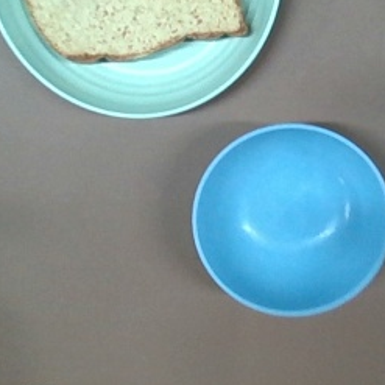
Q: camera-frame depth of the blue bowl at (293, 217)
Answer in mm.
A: 448 millimeters
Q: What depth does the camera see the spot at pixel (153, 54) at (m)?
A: 0.437 meters
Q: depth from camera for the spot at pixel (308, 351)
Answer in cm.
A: 48.1 centimeters
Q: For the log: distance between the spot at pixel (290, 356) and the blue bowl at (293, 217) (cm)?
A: 12.0 centimeters
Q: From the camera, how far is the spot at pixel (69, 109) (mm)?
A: 459 millimeters
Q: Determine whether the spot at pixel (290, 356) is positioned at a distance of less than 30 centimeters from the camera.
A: nope
